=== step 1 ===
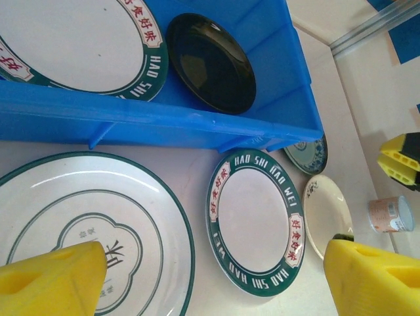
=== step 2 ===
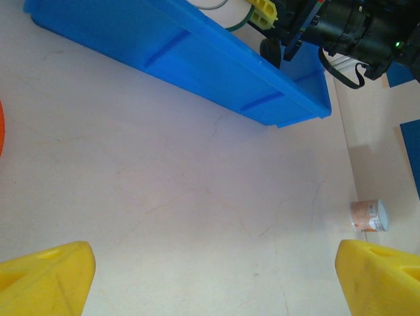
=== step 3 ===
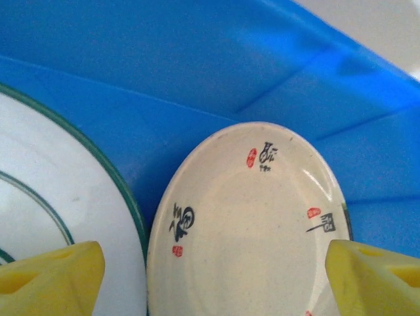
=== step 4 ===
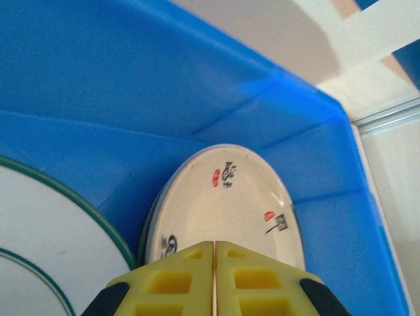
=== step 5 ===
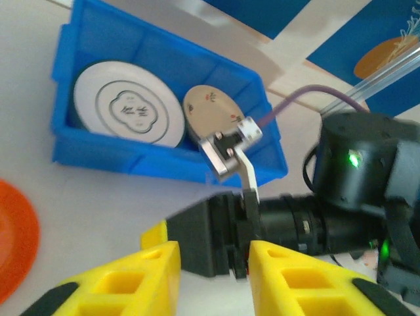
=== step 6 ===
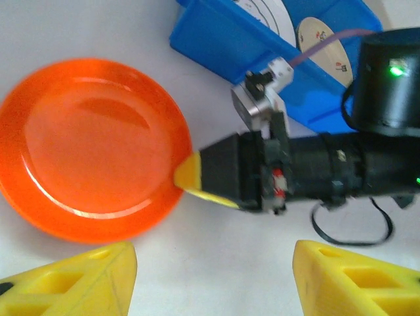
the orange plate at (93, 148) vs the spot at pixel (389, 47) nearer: The spot at pixel (389, 47).
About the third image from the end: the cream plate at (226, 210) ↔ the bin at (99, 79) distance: 12.0 cm.
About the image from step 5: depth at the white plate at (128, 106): 40.4 cm.
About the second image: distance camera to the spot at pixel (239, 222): 31.7 cm.
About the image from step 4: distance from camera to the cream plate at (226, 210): 18.8 cm.
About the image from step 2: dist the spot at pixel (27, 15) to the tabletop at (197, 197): 21.2 cm.
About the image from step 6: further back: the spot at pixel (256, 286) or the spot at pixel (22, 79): The spot at pixel (256, 286).
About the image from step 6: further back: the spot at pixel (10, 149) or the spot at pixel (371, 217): The spot at pixel (371, 217).
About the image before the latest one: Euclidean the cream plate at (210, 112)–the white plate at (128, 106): 17.2 cm.
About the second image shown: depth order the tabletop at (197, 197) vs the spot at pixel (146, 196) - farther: The tabletop at (197, 197).
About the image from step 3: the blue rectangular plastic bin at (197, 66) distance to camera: 13.8 cm.
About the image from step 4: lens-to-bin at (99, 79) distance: 11.8 cm.
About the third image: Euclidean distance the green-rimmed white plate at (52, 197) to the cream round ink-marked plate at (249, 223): 11.0 cm.
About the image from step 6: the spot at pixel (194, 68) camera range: 31.7 cm.
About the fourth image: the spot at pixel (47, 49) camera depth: 9.7 cm.
